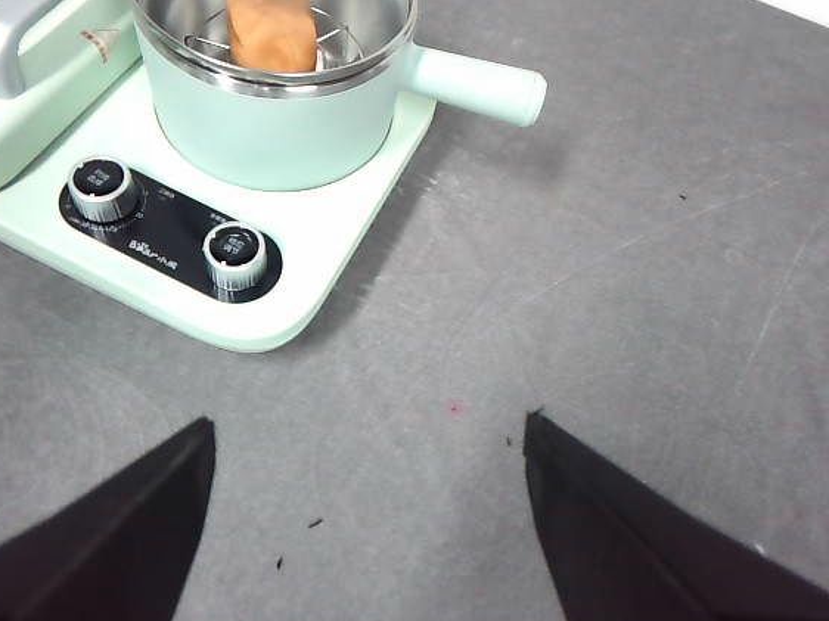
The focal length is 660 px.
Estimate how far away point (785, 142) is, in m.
0.559
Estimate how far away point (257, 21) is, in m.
0.362
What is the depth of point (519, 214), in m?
0.487
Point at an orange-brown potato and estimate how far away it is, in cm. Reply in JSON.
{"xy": [273, 36], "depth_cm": 36.4}
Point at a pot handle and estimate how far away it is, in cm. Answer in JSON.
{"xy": [502, 92], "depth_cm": 38.1}
